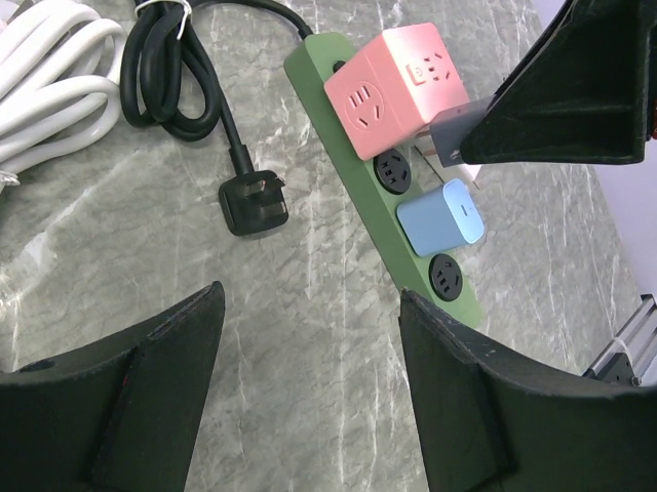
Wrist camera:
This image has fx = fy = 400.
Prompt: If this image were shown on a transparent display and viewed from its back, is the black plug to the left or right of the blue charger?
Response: right

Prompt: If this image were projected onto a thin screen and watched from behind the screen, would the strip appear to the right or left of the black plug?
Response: left

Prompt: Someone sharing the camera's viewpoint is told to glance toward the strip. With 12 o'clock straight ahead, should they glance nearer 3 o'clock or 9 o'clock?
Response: 3 o'clock

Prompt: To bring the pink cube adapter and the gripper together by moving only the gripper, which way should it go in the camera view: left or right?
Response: right

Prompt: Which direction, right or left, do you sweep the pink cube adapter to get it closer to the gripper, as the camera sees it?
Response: left

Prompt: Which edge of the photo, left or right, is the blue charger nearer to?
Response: right

